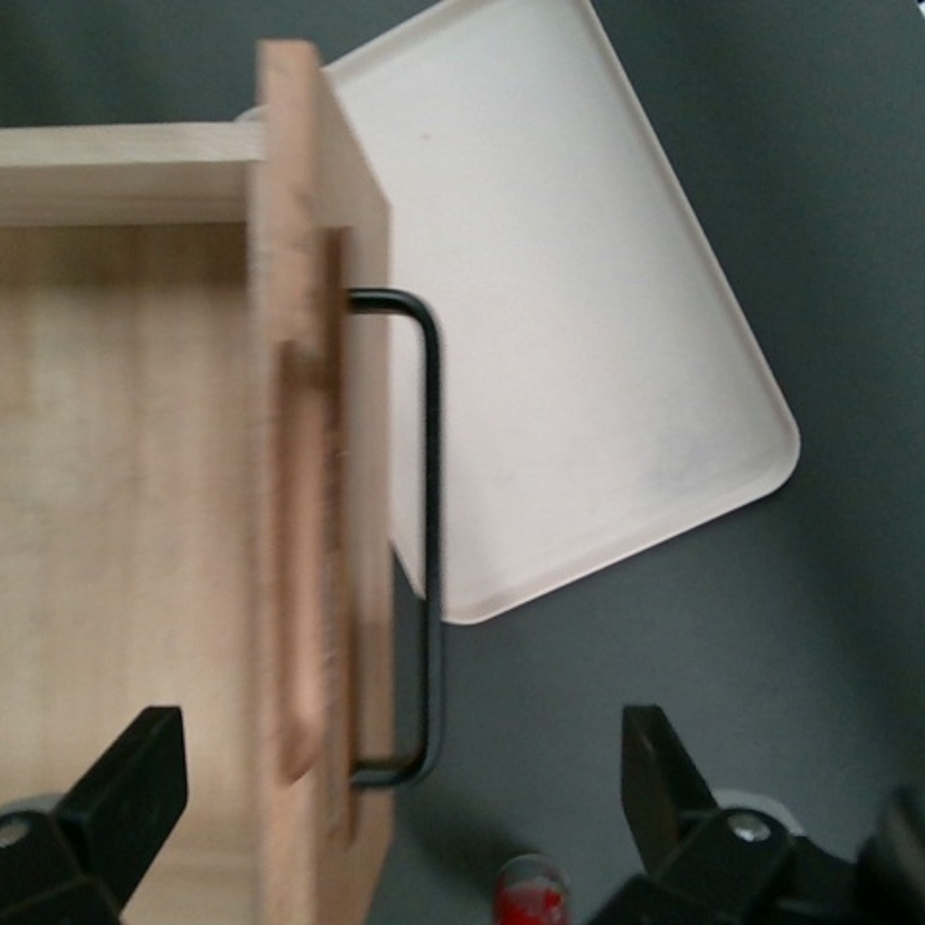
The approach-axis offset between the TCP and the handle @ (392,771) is 0.09 meters.
